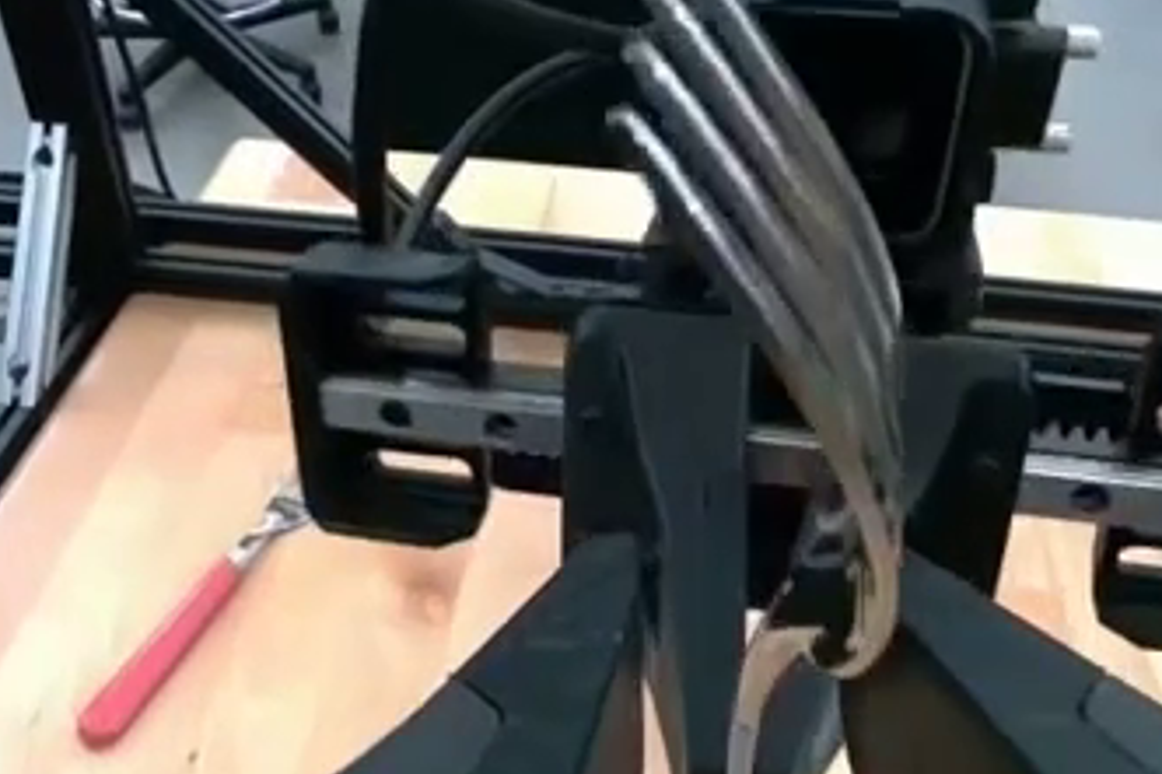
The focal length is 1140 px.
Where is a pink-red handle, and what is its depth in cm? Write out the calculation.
Position in the image: (134, 688)
Edge pixels: (84, 743), (240, 568)
Span in the image = √((240 - 84)² + (743 - 568)²) = 234 px
True span ≈ 9.9 cm
Distance = focal length · true span / span in the image = 1140 · 9.9 / 234 = 48.2 cm
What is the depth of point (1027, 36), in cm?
17.9
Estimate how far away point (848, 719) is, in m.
0.097
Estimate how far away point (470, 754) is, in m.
0.065
